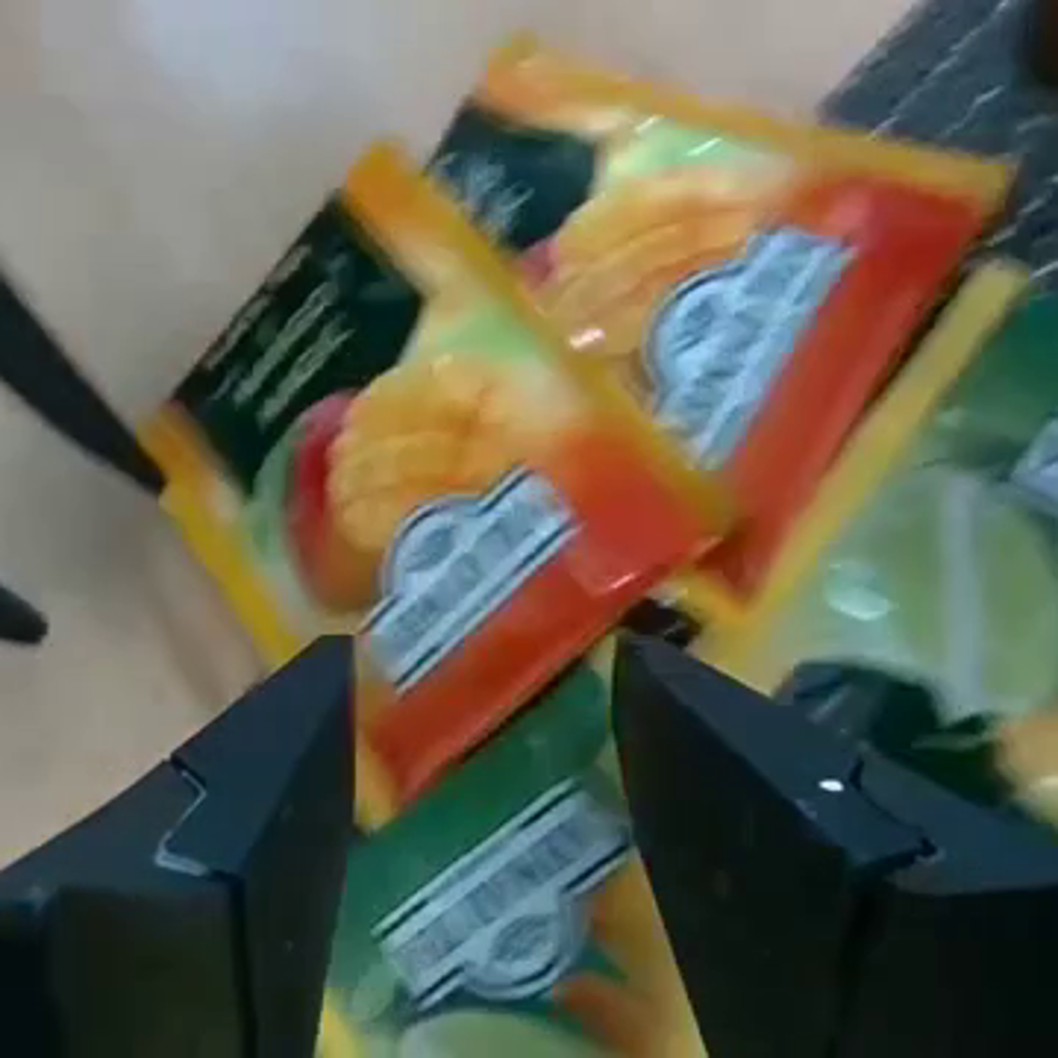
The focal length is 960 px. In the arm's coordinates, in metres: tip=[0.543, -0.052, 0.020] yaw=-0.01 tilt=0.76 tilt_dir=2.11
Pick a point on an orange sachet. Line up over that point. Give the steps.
Orange sachet: pixel (524, 515)
Spot straight below the gripper: (539, 695)
Gap right in the picture ≈ 0.000 m
Gap up in the picture ≈ 0.023 m
Picture right, in the arm's axes = (cos(yaw), sin(yaw)) = (cos(-0.01), sin(-0.01)) = (1.000, -0.010)
Picture up, in the arm's axes = (-sin(yaw), cos(yaw)) = (0.010, 1.000)
Move = gap right × picture right + gap up × picture up = 0.000 × (1.000, -0.010) + 0.023 × (0.010, 1.000) = (0.000, 0.023) m
Target = tip + move = (0.543, -0.052) + (0.000, 0.023) = (0.543, -0.029) m
Distance to move = √(0.000² + 0.023²) = 0.023 m
Lined up before the move (within 0.02 m)? 0.023 ≥ 0.02, so no
